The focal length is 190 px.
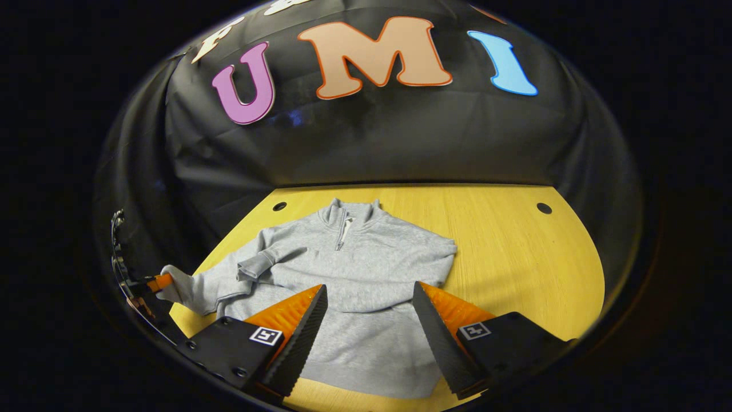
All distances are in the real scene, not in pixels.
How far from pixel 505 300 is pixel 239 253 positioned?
0.621 metres

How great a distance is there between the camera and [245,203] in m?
0.703

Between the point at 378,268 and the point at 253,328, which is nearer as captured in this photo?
the point at 253,328

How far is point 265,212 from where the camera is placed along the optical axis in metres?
0.596

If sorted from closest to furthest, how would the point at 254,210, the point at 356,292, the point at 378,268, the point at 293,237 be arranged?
1. the point at 356,292
2. the point at 378,268
3. the point at 293,237
4. the point at 254,210

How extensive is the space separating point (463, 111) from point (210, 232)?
1.157 metres

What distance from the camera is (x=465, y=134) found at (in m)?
0.406

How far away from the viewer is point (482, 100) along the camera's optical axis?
32.5 centimetres

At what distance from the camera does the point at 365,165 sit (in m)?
0.544

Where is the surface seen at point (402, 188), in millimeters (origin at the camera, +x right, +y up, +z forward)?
(111, 78, 558)

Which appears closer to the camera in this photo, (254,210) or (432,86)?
(432,86)

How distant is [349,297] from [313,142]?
0.486m

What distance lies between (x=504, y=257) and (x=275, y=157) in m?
0.725

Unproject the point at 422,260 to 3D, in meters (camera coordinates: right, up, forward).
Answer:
(0.095, -0.095, 0.290)

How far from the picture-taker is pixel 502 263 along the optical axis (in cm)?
27.0

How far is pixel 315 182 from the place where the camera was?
2.067 feet

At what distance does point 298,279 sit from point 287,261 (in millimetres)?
91

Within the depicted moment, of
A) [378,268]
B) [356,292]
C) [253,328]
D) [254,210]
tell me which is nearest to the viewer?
[253,328]

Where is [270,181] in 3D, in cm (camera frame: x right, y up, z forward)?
(-37.9, 13.1, 65.0)

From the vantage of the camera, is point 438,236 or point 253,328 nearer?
point 253,328

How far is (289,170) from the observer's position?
597 mm

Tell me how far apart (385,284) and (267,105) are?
599 millimetres

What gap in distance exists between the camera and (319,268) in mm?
336
